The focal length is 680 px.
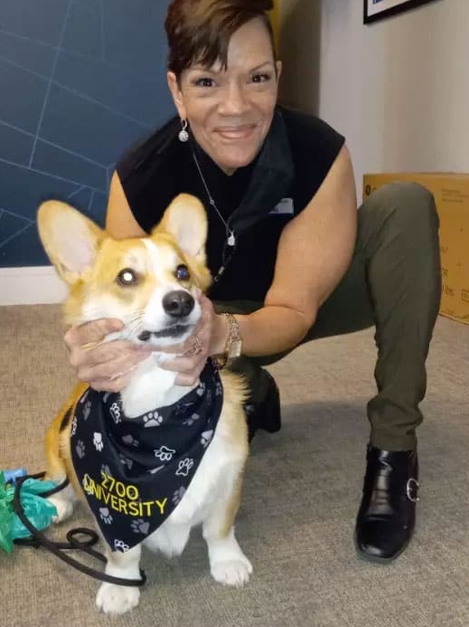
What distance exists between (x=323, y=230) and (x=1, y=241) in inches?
86.1

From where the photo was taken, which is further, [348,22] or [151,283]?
[348,22]

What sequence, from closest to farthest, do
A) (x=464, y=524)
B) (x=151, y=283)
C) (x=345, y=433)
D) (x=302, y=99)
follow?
(x=151, y=283)
(x=464, y=524)
(x=345, y=433)
(x=302, y=99)

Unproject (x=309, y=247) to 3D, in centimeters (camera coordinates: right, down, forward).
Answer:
(14, -13, 128)

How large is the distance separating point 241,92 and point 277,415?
30.8 inches

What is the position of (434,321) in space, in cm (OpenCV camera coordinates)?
(40, 2, 135)

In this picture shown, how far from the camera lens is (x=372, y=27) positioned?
370 cm

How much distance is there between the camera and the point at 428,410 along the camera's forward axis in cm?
181

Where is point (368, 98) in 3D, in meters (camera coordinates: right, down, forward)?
(0.77, -1.23, 3.82)

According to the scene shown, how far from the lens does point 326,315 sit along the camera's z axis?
1493 mm

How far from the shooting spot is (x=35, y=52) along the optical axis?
9.64 ft

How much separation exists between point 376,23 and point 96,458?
10.9ft

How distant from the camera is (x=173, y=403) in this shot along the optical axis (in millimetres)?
1011

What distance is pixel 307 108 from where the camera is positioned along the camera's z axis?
15.5ft

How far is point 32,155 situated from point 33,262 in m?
0.49

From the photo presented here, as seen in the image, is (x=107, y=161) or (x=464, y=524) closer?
(x=464, y=524)

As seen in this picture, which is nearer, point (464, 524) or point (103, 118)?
point (464, 524)

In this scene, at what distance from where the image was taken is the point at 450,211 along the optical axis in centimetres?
268

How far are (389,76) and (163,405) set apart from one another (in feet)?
10.1

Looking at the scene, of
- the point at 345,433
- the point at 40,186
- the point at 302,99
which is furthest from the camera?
the point at 302,99

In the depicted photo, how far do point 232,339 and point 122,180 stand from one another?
1.56 ft

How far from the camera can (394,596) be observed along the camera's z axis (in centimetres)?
107

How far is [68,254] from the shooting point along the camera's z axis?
995 millimetres
